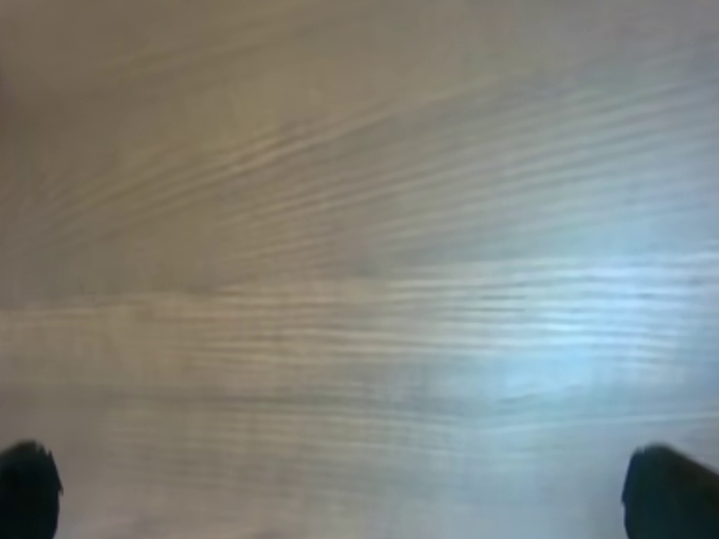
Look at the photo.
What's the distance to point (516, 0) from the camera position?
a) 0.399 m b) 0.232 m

a)

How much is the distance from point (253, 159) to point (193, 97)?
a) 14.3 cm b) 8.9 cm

b)

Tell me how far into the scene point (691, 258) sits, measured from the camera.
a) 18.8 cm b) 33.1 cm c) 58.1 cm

b)

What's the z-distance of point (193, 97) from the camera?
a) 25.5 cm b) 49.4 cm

b)

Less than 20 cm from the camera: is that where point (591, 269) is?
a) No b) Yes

a)

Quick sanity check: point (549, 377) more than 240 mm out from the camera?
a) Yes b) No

a)

